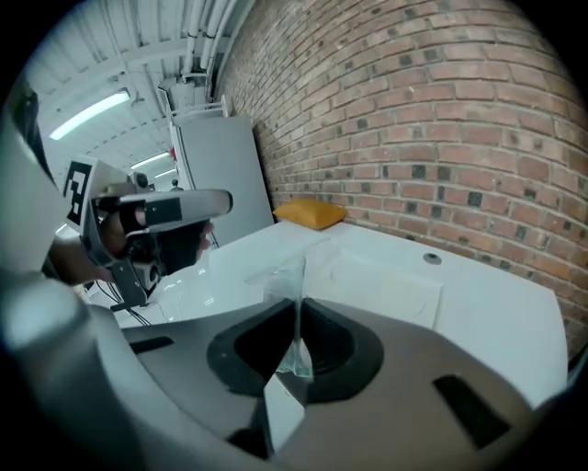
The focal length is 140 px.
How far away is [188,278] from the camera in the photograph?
0.449 metres

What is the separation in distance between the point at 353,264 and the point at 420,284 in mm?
139

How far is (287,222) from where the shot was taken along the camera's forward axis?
812 millimetres

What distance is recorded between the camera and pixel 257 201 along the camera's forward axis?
1048 mm

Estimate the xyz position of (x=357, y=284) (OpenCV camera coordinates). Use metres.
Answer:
(0.109, 0.095, 0.231)

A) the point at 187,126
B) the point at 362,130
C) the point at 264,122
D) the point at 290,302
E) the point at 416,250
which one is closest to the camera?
the point at 290,302

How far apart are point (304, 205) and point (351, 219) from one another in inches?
8.98

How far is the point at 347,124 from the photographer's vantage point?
1.427ft

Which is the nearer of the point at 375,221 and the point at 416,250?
the point at 416,250

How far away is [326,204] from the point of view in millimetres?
614

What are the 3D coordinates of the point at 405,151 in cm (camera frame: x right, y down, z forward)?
(33.5, -25.2, 32.9)

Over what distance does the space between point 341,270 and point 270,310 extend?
0.216 metres

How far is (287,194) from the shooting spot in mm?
983

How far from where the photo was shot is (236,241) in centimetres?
68.7

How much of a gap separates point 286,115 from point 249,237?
72.0 cm

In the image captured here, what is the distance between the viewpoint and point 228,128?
770 mm

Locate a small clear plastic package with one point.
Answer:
(287, 277)

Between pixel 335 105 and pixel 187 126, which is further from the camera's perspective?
pixel 187 126
